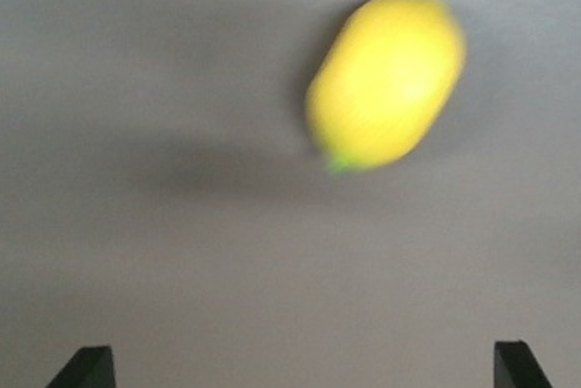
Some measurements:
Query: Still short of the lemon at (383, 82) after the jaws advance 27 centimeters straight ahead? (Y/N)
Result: N
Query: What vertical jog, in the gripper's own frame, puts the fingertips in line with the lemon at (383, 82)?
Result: up: 6.1 centimeters
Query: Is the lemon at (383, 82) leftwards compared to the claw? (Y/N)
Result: N
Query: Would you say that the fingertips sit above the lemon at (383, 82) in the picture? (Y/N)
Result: N
